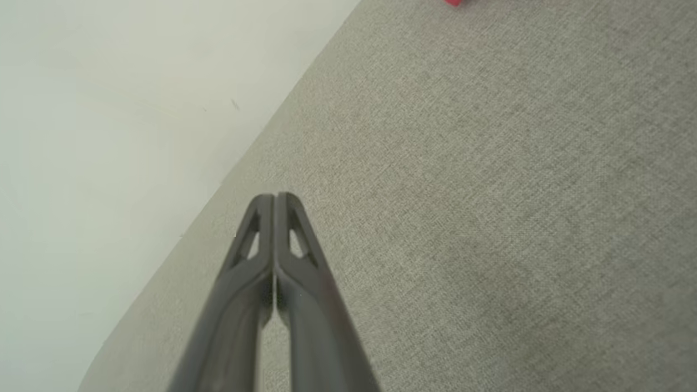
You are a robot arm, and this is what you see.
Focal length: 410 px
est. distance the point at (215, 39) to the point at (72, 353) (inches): 29.4
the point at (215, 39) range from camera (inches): 22.7
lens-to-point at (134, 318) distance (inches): 20.5
